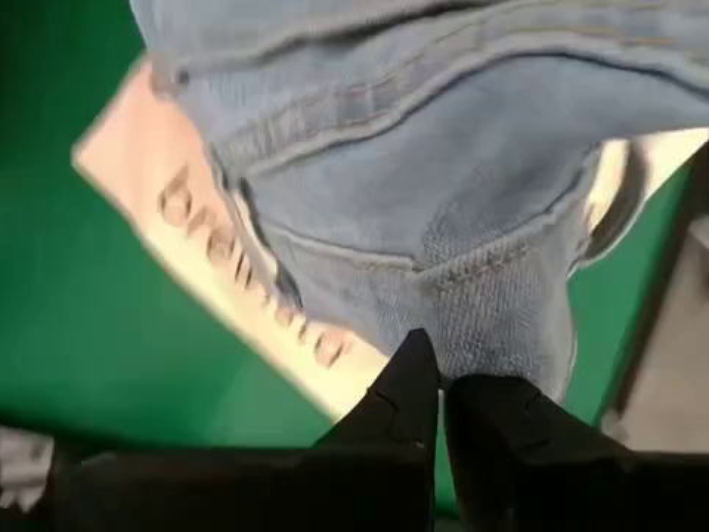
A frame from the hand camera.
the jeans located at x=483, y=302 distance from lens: 9.0 cm
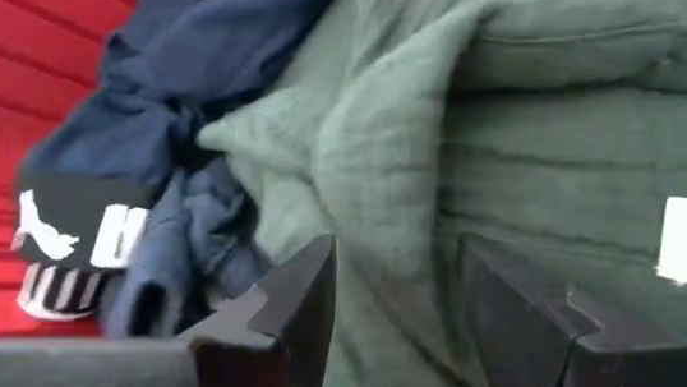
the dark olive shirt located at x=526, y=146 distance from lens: 11.6 cm
